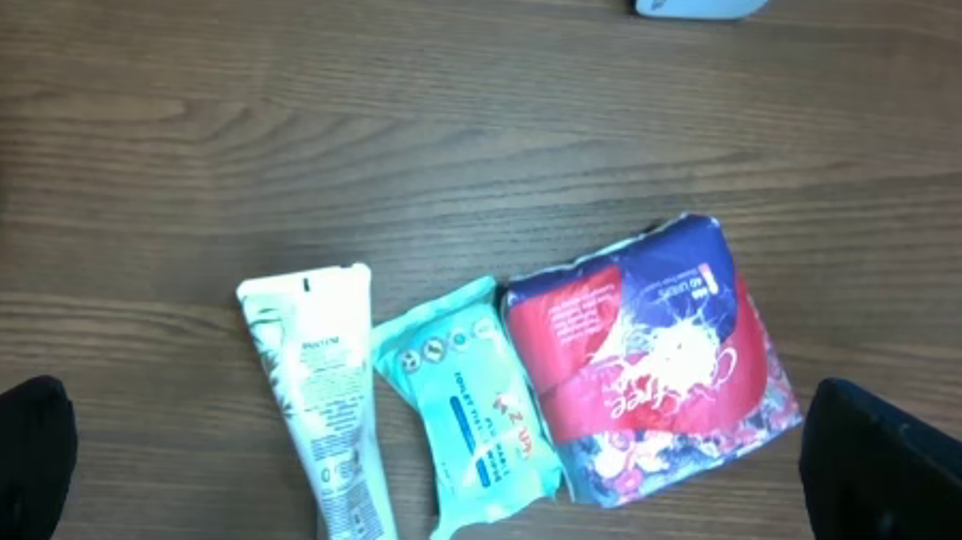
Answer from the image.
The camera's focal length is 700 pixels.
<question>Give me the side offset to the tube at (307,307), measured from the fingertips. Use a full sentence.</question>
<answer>The left/right gap between the gripper fingers and the tube at (307,307) measures 67 millimetres left.</answer>
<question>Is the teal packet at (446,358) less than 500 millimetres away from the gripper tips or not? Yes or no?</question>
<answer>Yes</answer>
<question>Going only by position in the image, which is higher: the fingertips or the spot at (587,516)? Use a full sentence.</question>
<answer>The fingertips are higher in the image.</answer>
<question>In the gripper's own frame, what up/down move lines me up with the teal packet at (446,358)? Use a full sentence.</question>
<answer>The gripper's vertical error to the teal packet at (446,358), expressed in its own frame, is 192 millimetres down.</answer>
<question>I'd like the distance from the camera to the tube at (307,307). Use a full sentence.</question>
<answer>The estimated depth of the tube at (307,307) from the camera is 386 millimetres.</answer>
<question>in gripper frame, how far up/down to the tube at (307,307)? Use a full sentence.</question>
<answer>The gripper's vertical error to the tube at (307,307), expressed in its own frame, is 165 millimetres down.</answer>
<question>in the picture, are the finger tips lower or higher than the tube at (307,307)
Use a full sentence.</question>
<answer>In the picture, the finger tips appear lower than the tube at (307,307).</answer>
